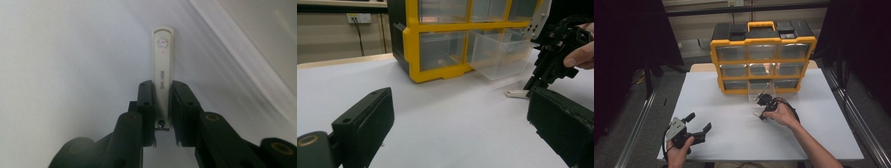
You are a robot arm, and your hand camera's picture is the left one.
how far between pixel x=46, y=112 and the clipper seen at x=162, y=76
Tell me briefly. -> Around 4.1 inches, point to point.
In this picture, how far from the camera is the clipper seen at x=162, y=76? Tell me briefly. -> Estimated at 3.4 inches.
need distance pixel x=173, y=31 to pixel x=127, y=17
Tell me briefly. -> Just about 1.4 inches.
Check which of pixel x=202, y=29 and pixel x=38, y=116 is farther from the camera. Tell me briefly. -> Pixel x=38, y=116, it's more distant.
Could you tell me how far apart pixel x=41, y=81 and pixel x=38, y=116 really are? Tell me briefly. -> About 1.2 inches.
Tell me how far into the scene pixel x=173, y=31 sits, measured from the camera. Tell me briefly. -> It's roughly 4.2 inches from the lens.
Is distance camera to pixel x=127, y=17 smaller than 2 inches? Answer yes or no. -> no
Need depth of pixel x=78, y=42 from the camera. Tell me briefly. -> Roughly 4.7 inches.
